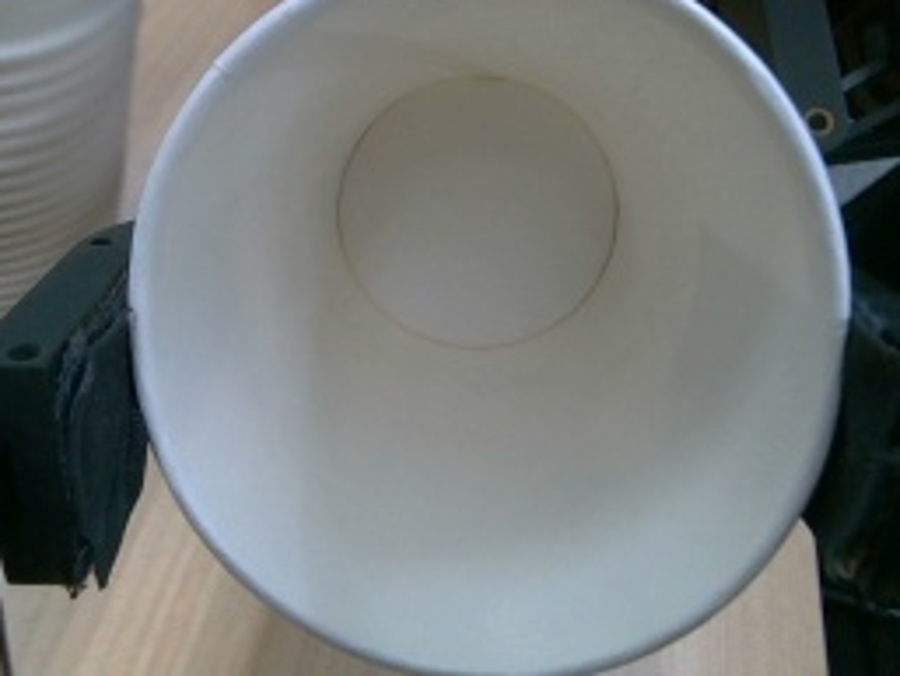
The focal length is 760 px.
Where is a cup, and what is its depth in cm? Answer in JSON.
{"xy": [485, 299], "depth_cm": 13.8}
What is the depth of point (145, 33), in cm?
28.5
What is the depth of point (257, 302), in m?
0.102
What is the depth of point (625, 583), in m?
0.084
